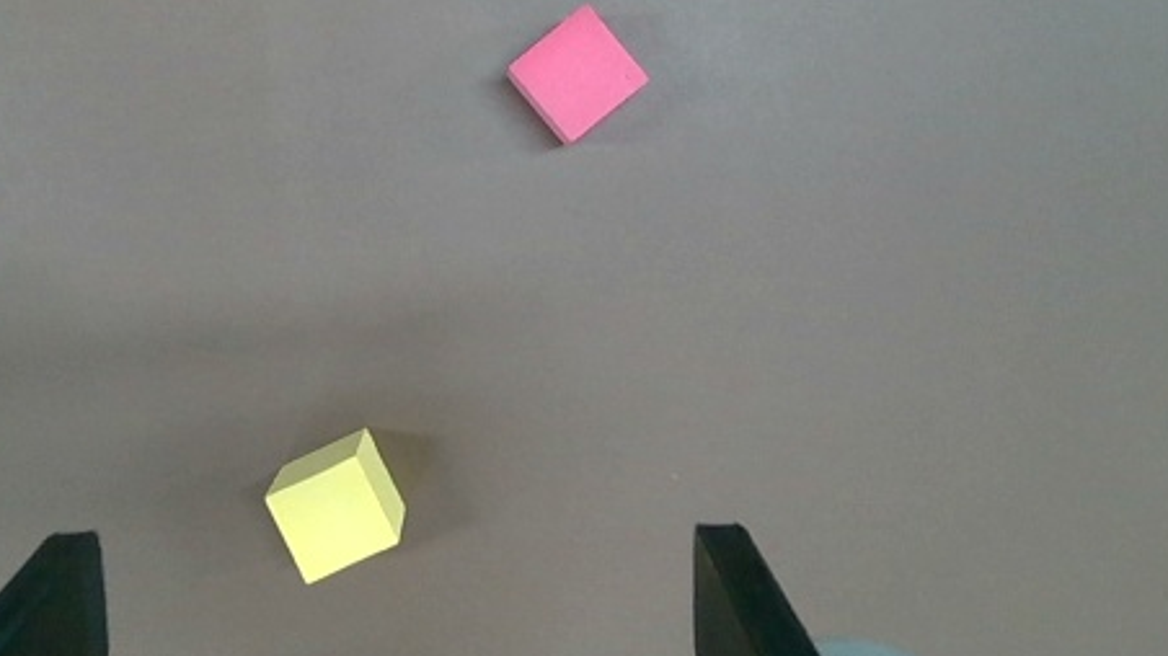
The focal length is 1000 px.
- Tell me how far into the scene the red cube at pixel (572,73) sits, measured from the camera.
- The camera sees the red cube at pixel (572,73) at a depth of 23.1 inches.
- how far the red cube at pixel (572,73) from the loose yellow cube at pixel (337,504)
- The actual distance between the red cube at pixel (572,73) and the loose yellow cube at pixel (337,504) is close to 11.5 inches.
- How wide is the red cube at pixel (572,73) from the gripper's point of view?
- The width across the red cube at pixel (572,73) works out to 2.5 inches.
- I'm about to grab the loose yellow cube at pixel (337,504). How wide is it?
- The span of the loose yellow cube at pixel (337,504) from edge to edge is 3.0 inches.
